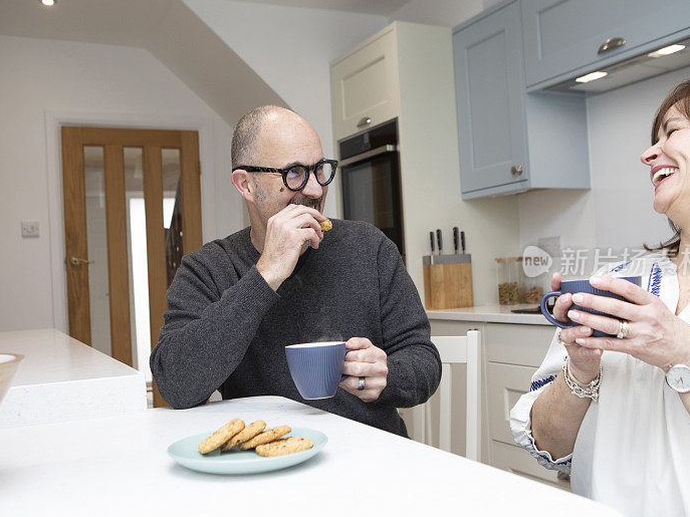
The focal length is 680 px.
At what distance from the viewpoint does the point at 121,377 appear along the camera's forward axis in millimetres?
1090

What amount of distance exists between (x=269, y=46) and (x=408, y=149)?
107 centimetres

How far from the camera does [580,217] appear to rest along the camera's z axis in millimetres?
3034

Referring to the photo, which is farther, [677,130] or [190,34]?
[190,34]

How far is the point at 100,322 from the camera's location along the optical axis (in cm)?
432

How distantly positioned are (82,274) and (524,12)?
9.79 feet

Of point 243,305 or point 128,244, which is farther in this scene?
point 128,244

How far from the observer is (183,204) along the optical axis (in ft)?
14.8

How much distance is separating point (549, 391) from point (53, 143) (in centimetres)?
383

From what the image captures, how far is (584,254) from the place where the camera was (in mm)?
2952

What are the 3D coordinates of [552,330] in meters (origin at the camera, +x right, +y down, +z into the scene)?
(0.72, 0.25, 2.37)

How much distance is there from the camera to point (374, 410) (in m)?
1.34

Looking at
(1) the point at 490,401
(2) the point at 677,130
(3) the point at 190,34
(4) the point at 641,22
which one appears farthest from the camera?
(3) the point at 190,34

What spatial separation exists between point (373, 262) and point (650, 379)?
63 cm

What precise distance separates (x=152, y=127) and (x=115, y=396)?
12.0 feet

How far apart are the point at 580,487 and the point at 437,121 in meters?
2.38

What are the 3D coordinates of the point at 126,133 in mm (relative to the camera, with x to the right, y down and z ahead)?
(-1403, -804, 4383)

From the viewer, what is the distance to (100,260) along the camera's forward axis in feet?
14.2

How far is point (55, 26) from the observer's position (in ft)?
13.1

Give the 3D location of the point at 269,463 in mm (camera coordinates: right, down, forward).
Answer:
(-73, 200, 666)

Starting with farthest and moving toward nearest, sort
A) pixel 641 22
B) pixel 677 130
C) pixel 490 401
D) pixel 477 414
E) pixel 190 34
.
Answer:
1. pixel 190 34
2. pixel 490 401
3. pixel 641 22
4. pixel 477 414
5. pixel 677 130

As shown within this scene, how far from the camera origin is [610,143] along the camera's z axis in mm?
2884

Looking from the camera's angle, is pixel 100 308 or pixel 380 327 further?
pixel 100 308
